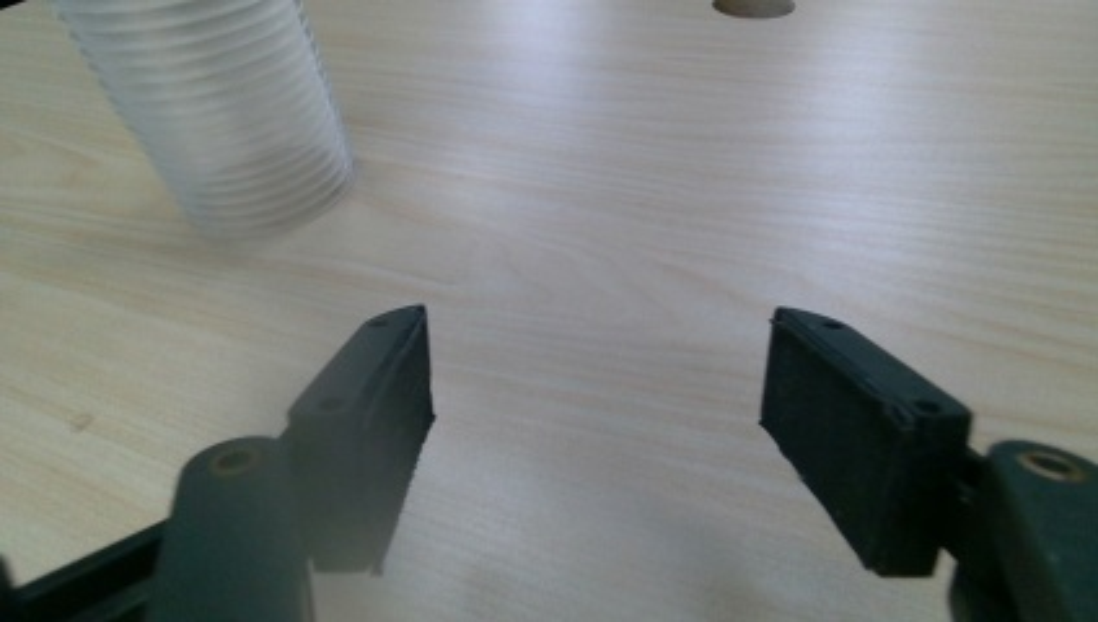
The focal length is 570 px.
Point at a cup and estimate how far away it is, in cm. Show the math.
Position in the image: (208, 68)
Endpoints: (131, 127), (319, 62)
Size in pixels = √((319 − 131)² + (127 − 62)²) = 199 px
Physical size ≈ 6.6 cm
Depth = focal length × physical size / size in pixels = 570 × 6.6 / 199 = 18.9 cm
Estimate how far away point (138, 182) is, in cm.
24.4
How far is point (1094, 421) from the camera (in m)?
0.137
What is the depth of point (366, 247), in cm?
20.2
